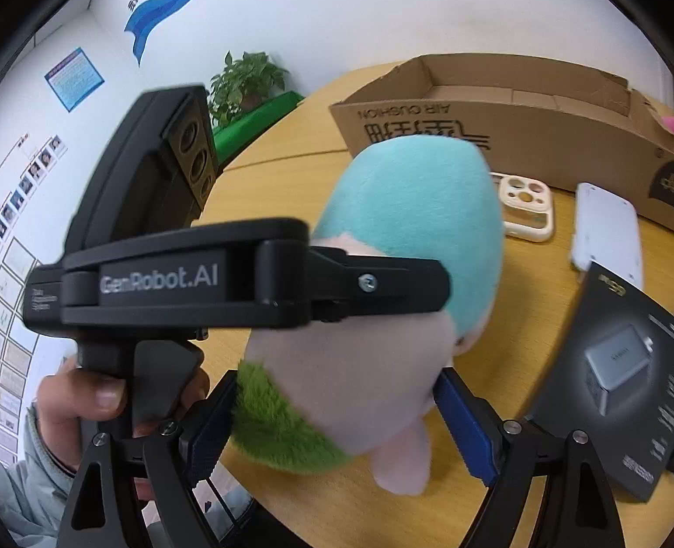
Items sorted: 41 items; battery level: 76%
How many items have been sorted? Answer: 41 items have been sorted.
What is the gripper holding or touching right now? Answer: The gripper has a soft plush toy between its jaws.
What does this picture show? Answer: It shows a hand-held black gripper around a colourful plush toy at a wooden table with boxes and phone accessories on it.
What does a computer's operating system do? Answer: It manages the computer's hardware and lets other programs run on it.
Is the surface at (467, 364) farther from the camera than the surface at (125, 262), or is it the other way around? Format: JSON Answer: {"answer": "surface at (467, 364)"}
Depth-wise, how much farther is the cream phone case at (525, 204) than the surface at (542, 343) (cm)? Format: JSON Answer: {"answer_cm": 5.2}
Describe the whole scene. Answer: A person's hand holds a black gripper device over a wooden table, with a soft toy in blue, pale pink and green between its jaws. Also on the table are an open cardboard box, a cream phone case, a white flat object and a dark box with a picture of a small device on it. Behind the table there is a leafy green plant and a white wall with papers and small photos on it.
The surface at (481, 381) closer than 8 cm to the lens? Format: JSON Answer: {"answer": false}
